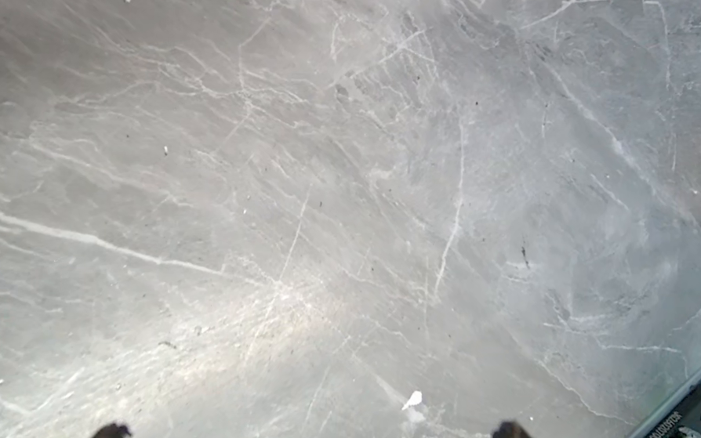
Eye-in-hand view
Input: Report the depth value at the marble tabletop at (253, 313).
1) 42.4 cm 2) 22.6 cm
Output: 2
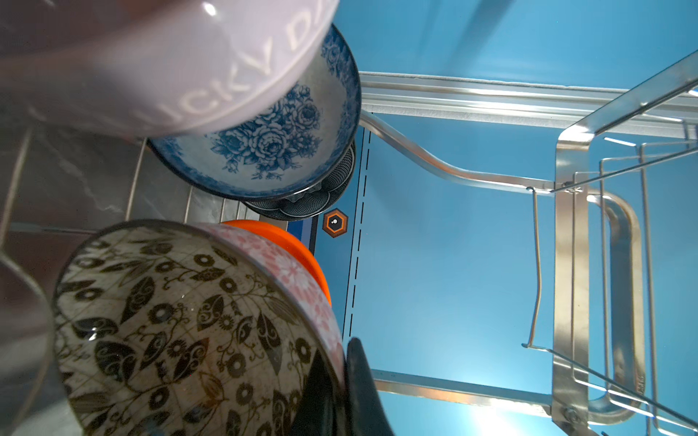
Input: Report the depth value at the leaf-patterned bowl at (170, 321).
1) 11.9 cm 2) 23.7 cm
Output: 1
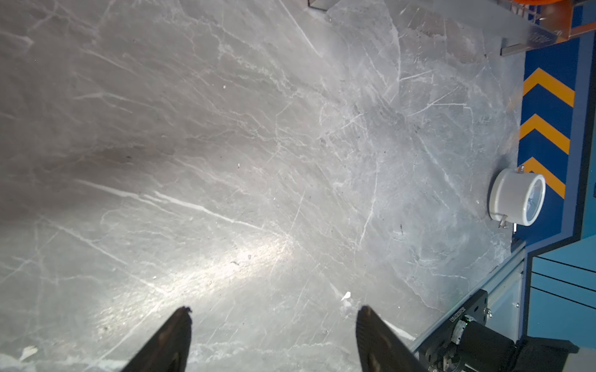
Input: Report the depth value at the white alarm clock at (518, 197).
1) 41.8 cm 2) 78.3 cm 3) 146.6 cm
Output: 1
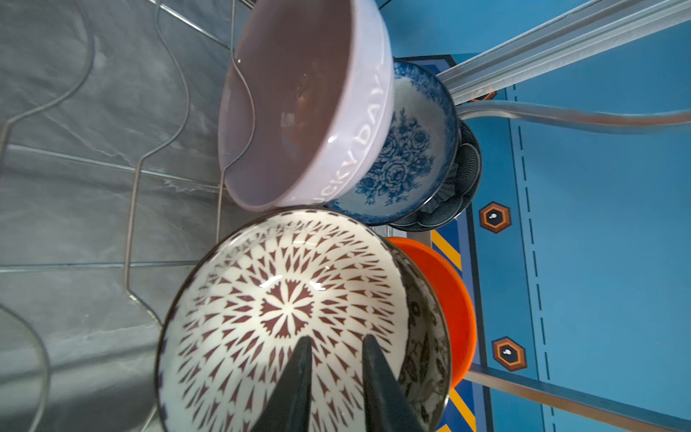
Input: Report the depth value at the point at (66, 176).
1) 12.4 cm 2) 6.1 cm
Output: 1
